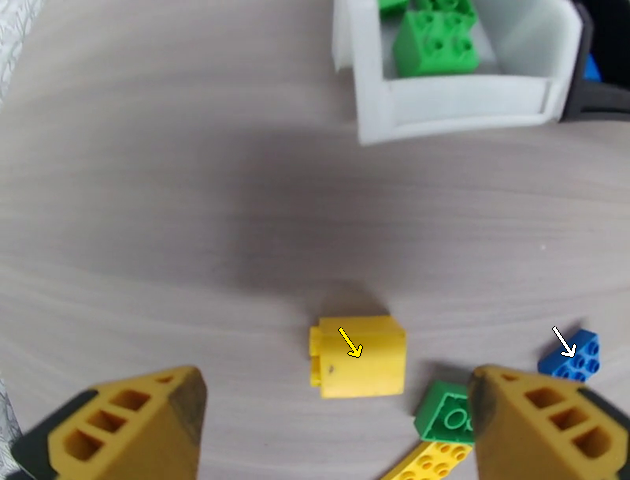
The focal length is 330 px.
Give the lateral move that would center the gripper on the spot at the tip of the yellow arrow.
0.010 metres to the right
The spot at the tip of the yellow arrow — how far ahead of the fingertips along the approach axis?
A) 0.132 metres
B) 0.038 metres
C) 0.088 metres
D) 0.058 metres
B
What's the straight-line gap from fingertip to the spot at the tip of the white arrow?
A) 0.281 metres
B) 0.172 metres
B
